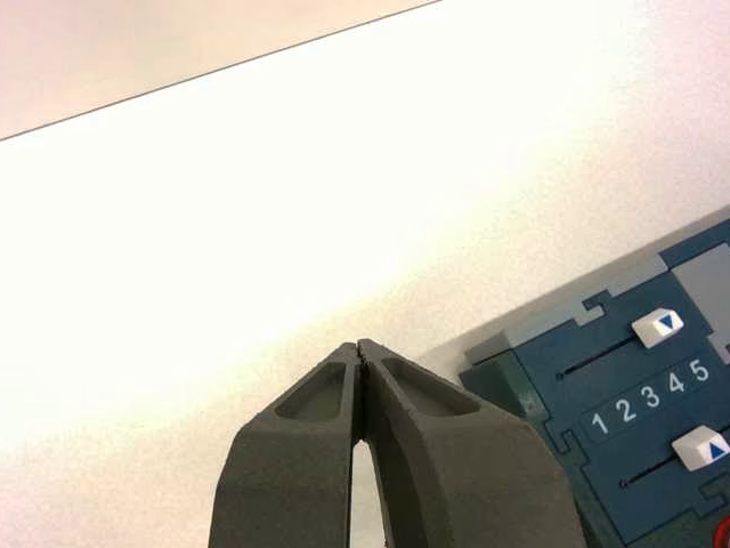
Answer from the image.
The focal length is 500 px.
How far away from the viewer does the spot at pixel (542, 369) sit? In this image, the depth of the spot at pixel (542, 369) is roughly 252 millimeters.
How much deeper does the spot at pixel (534, 166) sit in the image than the spot at pixel (284, 446)? Relative to the spot at pixel (284, 446), the spot at pixel (534, 166) is further back by 239 millimeters.
Let me know the depth of the spot at pixel (365, 488). The distance between the lens and the spot at pixel (365, 488) is 235 millimeters.
From this vantage point, how far off is the spot at pixel (408, 211)? The distance between the lens and the spot at pixel (408, 211) is 295 millimeters.
What's the camera depth reading for the spot at pixel (420, 228)? The camera is separated from the spot at pixel (420, 228) by 292 millimeters.
Tell me the distance from the viewpoint to the spot at pixel (541, 185). The spot at pixel (541, 185) sits 311 millimeters from the camera.
In the actual world, the spot at pixel (541, 185) is how far from the spot at pixel (534, 166)? The estimated distance from the spot at pixel (534, 166) to the spot at pixel (541, 185) is 14 millimeters.
